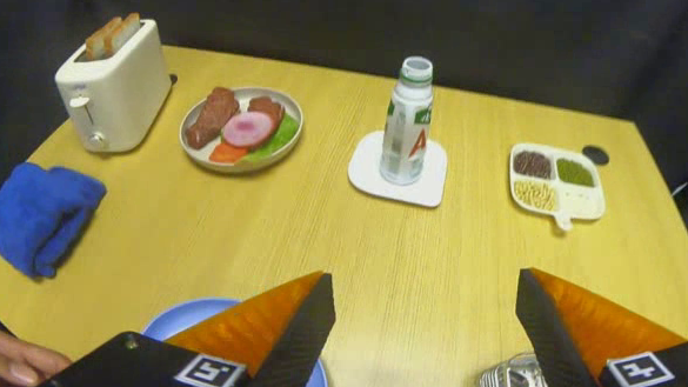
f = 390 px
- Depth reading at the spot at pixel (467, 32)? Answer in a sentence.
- It's roughly 59.5 cm from the lens.
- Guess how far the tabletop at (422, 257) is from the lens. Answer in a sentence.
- It's roughly 49.3 cm from the lens.
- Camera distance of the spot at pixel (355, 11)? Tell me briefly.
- Maybe 61.8 cm.
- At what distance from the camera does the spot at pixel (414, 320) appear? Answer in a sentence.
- I'd estimate 43.7 cm.
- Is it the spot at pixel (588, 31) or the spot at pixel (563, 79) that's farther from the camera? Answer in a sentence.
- The more distant is the spot at pixel (563, 79).
